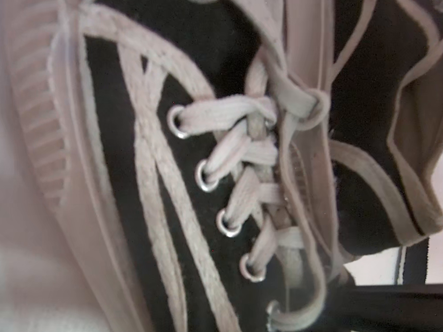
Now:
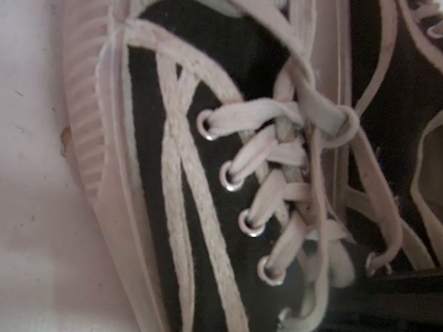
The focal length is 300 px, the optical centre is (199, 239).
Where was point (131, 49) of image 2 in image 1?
moved
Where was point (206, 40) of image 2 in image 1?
moved
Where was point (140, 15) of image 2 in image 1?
moved
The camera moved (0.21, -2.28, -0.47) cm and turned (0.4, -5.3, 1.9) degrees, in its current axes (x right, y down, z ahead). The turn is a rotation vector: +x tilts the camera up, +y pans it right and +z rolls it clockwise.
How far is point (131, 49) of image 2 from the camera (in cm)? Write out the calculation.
Match in image 1: it moved, so can't triangulate
Depth by eye ≈ 8.5 cm
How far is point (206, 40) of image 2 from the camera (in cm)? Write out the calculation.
Match in image 1: it moved, so can't triangulate
Depth by eye ≈ 8.9 cm
